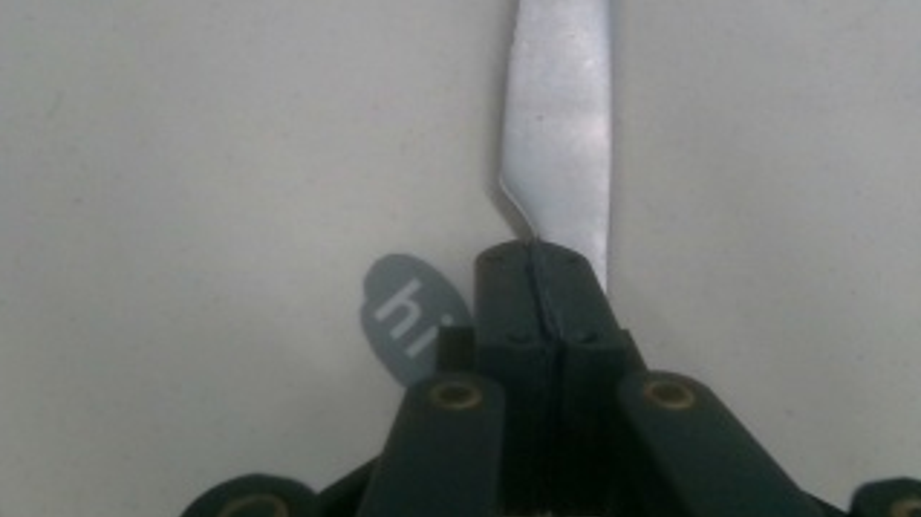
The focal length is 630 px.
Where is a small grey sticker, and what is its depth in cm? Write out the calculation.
Location: (408, 316)
Edges: (372, 347), (444, 276)
Apparent size = √((444 − 372)² + (347 − 276)²) = 101 px
Physical size ≈ 1.8 cm
Distance = focal length × physical size ÷ apparent size = 630 × 1.8 ÷ 101 = 11.2 cm
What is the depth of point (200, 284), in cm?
11.3
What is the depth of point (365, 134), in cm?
11.8
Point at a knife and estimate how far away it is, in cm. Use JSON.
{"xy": [567, 76], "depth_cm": 12.2}
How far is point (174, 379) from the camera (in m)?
0.110
